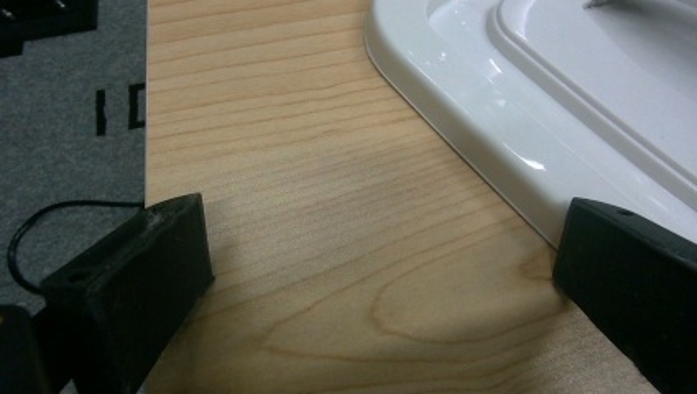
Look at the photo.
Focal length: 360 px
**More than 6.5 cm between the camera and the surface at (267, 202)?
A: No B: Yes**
B

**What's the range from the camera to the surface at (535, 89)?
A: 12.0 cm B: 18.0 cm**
A

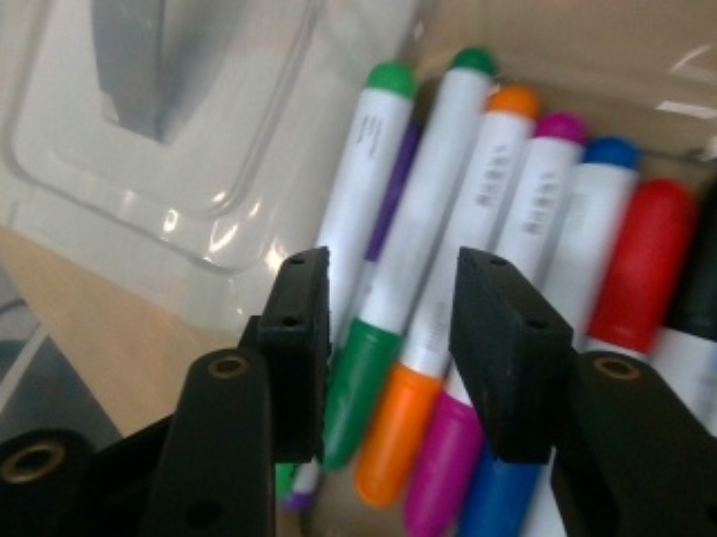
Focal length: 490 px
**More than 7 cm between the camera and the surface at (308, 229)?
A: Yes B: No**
A

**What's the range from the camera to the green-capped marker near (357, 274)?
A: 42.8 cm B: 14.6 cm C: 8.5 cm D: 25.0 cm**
B

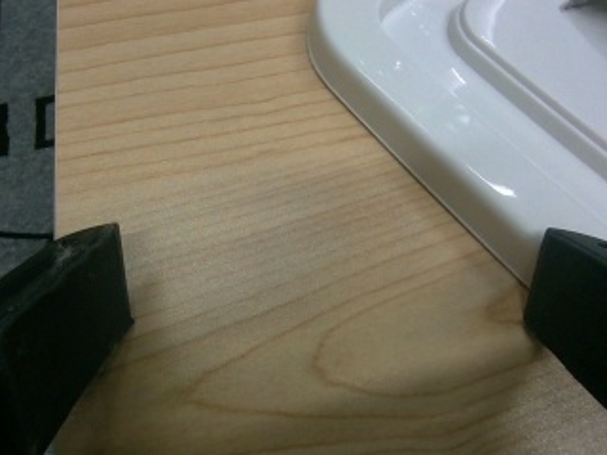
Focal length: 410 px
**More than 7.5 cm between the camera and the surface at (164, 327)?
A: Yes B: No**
A

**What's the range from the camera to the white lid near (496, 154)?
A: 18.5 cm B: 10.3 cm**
B

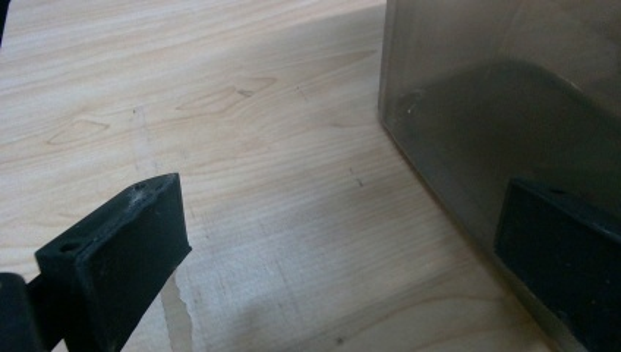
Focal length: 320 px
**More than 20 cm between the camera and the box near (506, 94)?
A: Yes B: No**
B

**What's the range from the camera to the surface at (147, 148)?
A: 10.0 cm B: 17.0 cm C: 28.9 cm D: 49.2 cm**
B

